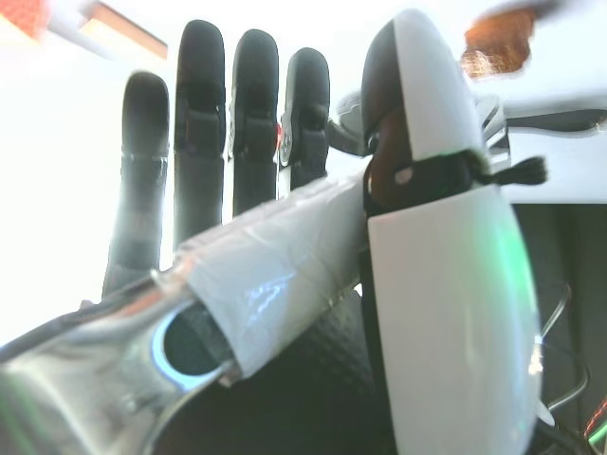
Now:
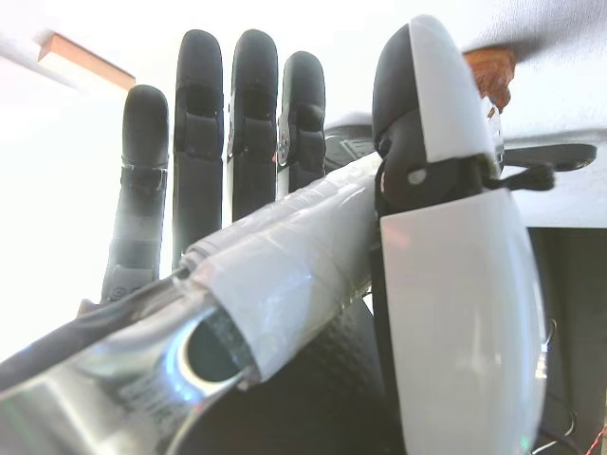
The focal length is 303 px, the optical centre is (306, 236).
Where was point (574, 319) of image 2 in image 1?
[581, 297]
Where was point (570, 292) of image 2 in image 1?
[578, 271]
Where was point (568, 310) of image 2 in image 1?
[575, 288]
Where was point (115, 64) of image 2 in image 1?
[151, 33]
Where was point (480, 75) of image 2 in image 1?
[503, 37]
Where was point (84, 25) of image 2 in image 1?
out of view
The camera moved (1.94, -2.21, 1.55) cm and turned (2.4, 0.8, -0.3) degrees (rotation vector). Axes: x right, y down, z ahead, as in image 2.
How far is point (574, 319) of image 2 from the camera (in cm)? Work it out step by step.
Same point in image 1: (581, 297)
Lens distortion: too large to triangulate
Estimated depth ≈ 86.0 cm
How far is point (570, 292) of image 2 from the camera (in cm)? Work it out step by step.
Same point in image 1: (578, 271)
Lens distortion: too large to triangulate
Estimated depth ≈ 86.9 cm
